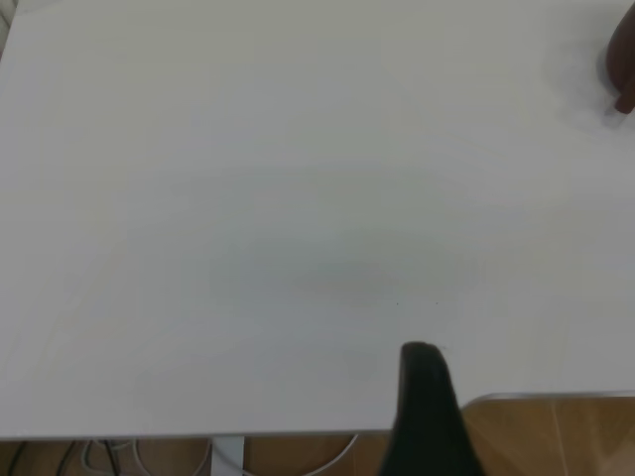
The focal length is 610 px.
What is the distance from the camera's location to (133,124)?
563 mm

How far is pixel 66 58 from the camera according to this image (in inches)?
23.49

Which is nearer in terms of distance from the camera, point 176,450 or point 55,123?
point 55,123

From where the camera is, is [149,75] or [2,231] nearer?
[2,231]

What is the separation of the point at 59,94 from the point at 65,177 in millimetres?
93

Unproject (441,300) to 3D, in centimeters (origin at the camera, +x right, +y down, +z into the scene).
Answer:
(9.4, 4.5, 48.8)

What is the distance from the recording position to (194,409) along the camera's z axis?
1.491 feet

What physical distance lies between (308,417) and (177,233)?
190 millimetres

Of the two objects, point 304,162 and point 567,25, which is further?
point 567,25

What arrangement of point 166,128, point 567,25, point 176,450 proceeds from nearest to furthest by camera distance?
1. point 166,128
2. point 567,25
3. point 176,450

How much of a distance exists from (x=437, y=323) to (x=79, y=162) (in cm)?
34.2

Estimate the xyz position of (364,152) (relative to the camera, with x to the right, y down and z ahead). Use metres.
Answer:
(0.036, -0.084, 0.547)

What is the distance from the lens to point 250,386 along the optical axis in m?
0.461

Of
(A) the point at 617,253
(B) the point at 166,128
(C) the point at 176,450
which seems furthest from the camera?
(C) the point at 176,450

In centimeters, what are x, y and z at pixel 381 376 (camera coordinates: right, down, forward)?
(1.0, 2.4, 11.0)

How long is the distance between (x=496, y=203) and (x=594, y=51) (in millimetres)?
201

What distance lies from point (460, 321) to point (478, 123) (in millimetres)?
192

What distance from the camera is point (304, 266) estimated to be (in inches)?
19.75

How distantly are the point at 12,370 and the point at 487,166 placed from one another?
1.387ft

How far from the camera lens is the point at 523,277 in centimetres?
49.5

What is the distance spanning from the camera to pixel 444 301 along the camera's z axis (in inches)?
19.18

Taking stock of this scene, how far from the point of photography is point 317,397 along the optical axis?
0.457 meters

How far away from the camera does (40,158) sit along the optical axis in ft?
1.800
